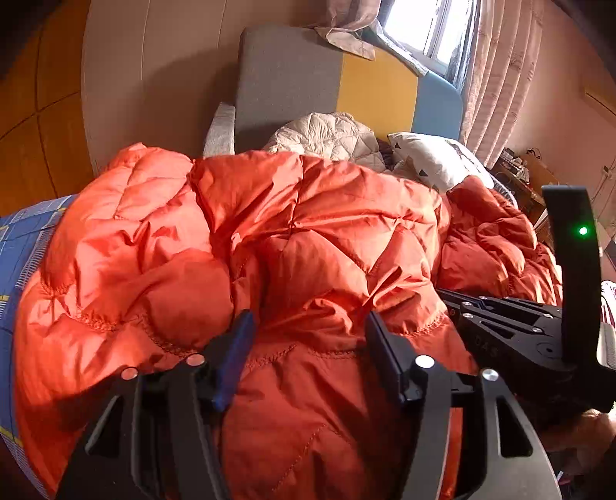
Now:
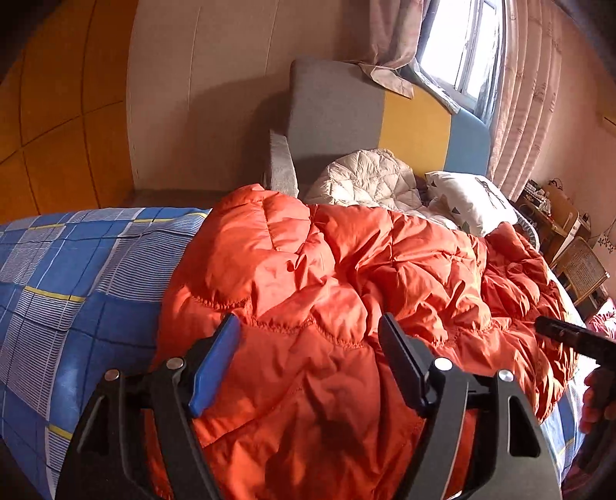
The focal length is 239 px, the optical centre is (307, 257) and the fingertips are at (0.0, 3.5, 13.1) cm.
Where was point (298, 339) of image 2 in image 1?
[114, 338]
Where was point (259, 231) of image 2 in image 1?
[108, 197]
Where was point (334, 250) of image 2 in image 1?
[208, 214]
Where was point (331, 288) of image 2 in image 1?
[185, 267]
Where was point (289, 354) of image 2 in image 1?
[97, 359]
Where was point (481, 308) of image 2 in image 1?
[424, 296]
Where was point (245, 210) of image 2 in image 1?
[110, 173]
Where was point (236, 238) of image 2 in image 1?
[80, 207]
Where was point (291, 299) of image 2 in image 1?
[125, 284]
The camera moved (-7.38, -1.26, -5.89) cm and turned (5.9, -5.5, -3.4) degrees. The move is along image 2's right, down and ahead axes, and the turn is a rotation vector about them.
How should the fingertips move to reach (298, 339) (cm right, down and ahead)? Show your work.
In image 1: (114, 338)
Lens distortion: too large to triangulate
Estimated depth ≈ 13.7 cm
Right of the camera ≈ -0.6 cm
Down from the camera ≈ 4.9 cm
From the fingertips = (right, down, depth) − fingertips = (-0.6, 4.9, 13.7) − (0.0, 3.5, 13.1) = (-0.6, 1.4, 0.6) cm
Between the fingers? maybe
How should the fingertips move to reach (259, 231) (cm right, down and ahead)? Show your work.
In image 1: (108, 197)
Lens distortion: too large to triangulate
Estimated depth ≈ 17.8 cm
Right of the camera = (x − centre x) × depth ÷ focal length = (259 − 307) × 17.8 ÷ 239 = -3.6 cm
Down from the camera = (y − centre y) × depth ÷ focal length = (231 − 257) × 17.8 ÷ 239 = -1.9 cm
From the fingertips = (right, down, depth) − fingertips = (-3.6, -1.9, 17.8) − (0.0, 3.5, 13.1) = (-3.6, -5.4, 4.7) cm
Between the fingers? no
